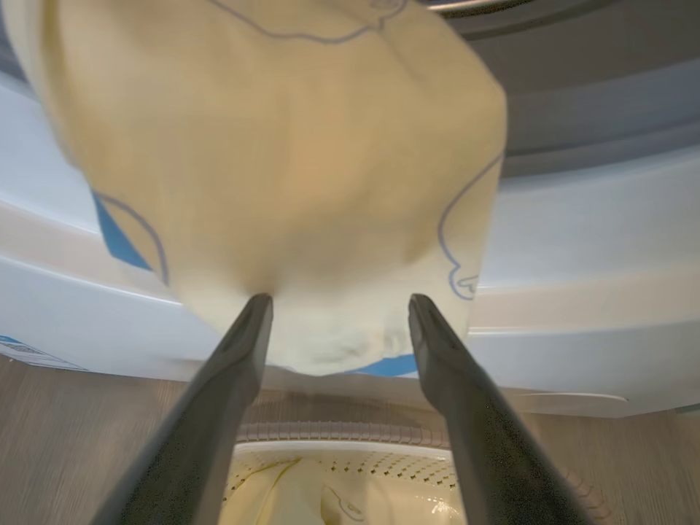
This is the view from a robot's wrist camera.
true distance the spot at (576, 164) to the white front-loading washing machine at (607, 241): 0.042 metres
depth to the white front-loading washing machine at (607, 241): 0.129 metres
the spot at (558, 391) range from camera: 0.260 metres
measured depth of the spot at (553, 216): 0.124 metres
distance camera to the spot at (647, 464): 0.387 metres
